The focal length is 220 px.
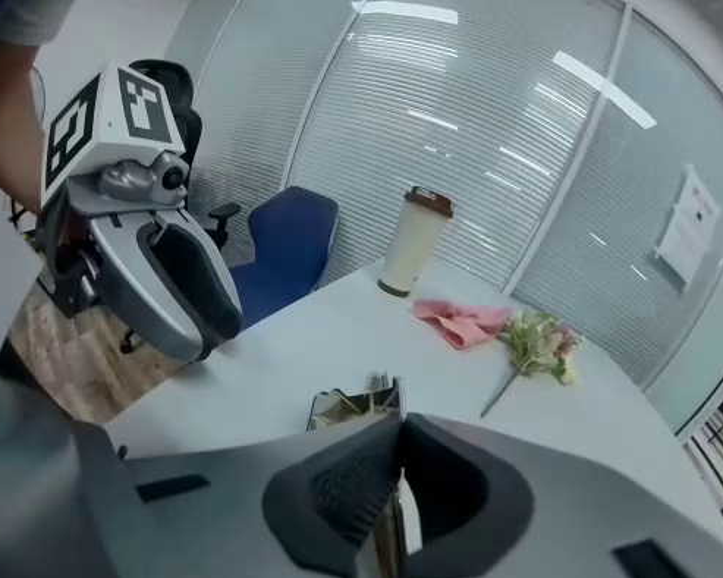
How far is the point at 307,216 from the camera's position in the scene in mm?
922

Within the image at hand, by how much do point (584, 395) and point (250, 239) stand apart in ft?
4.934

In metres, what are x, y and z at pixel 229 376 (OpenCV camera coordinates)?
(-0.108, 0.068, 0.163)

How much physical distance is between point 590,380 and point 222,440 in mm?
663

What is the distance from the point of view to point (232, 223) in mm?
1247

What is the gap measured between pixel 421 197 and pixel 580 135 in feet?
2.703

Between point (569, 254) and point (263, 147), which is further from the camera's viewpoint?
point (263, 147)

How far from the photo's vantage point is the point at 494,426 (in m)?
0.180

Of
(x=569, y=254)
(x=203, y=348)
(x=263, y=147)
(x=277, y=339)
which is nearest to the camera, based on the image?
(x=203, y=348)

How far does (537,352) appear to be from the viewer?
0.857 feet

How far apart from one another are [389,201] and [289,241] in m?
0.449

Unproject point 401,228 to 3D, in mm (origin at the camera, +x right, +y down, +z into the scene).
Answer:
(65, -104, 365)

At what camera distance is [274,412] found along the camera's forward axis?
0.487 feet

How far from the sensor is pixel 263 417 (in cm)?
14.2

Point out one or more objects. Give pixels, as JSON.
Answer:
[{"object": "thin metal strip", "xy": [392, 552]}, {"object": "blade", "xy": [355, 405]}]

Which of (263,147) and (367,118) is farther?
(263,147)

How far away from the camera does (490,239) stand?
2.429 feet

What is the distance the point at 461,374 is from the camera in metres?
0.247
